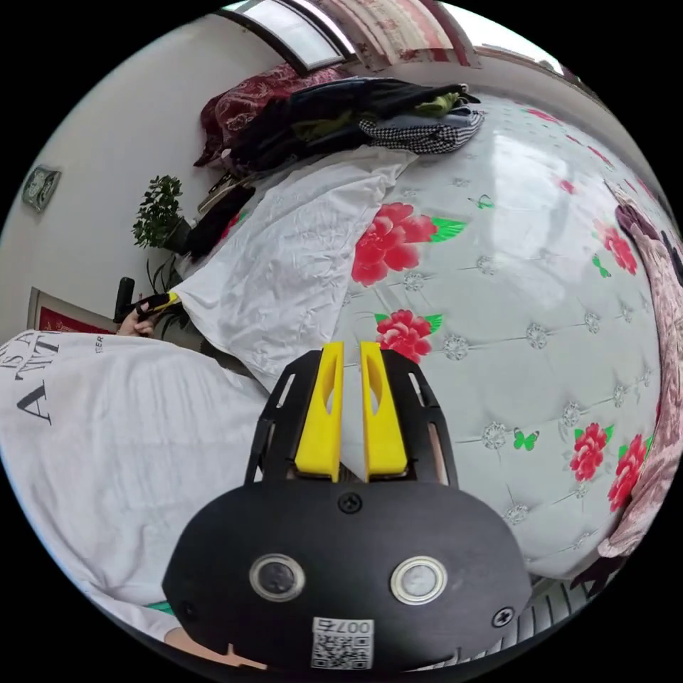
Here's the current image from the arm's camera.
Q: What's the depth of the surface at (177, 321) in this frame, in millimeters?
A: Its depth is about 1171 millimeters.
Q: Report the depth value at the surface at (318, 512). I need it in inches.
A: Estimated at 1.6 inches.
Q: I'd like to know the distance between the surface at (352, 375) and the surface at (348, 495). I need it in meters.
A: I'd say 0.228 meters.
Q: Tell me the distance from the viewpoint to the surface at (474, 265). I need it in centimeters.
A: Close to 23.6 centimeters.
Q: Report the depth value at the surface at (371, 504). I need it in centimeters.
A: The surface at (371, 504) sits about 4.3 centimeters away.
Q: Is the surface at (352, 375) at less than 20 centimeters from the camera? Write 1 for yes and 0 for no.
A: 0
